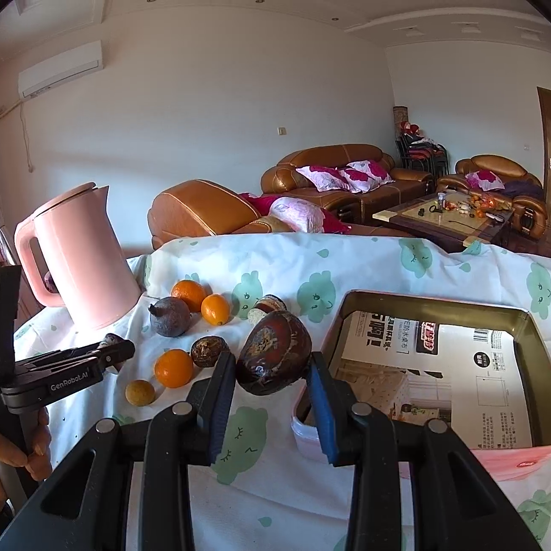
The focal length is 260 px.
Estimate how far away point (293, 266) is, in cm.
31.1
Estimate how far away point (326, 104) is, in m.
2.63
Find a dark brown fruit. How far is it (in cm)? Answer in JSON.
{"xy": [272, 358], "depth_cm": 10.9}
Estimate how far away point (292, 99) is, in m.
2.39
